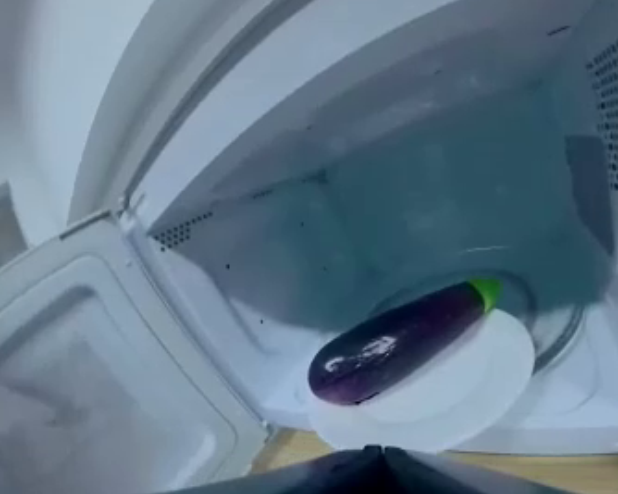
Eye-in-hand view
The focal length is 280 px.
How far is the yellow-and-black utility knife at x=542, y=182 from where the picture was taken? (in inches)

Can't see any yellow-and-black utility knife.

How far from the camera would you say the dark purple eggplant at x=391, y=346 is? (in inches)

6.2 in.

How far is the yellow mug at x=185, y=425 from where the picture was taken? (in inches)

No yellow mug in view.

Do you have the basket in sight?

No.

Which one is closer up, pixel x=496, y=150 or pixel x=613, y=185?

Pixel x=613, y=185.

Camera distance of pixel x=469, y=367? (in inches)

5.7 in.

